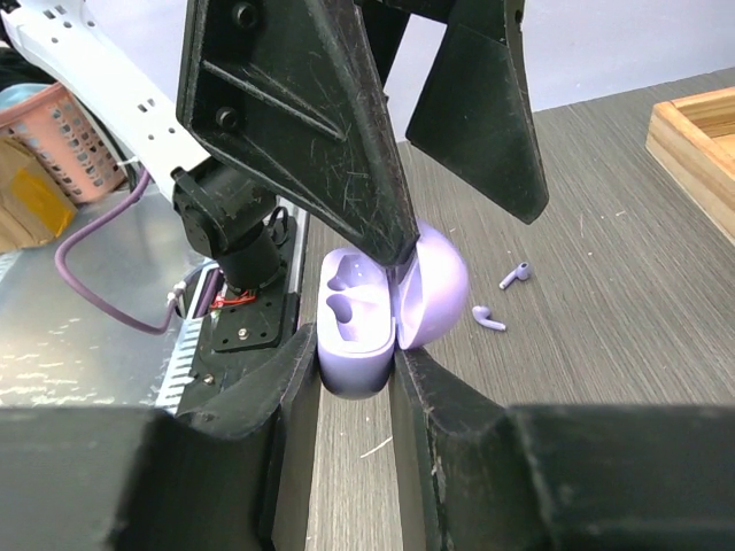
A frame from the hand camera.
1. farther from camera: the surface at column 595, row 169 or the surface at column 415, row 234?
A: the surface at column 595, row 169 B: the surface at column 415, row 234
A: the surface at column 595, row 169
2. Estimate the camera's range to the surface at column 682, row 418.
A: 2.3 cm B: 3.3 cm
B: 3.3 cm
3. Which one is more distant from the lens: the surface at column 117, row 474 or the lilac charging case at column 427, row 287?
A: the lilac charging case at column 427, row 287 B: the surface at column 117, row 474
A: the lilac charging case at column 427, row 287
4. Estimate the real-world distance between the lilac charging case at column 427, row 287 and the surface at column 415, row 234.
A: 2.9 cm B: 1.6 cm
B: 1.6 cm
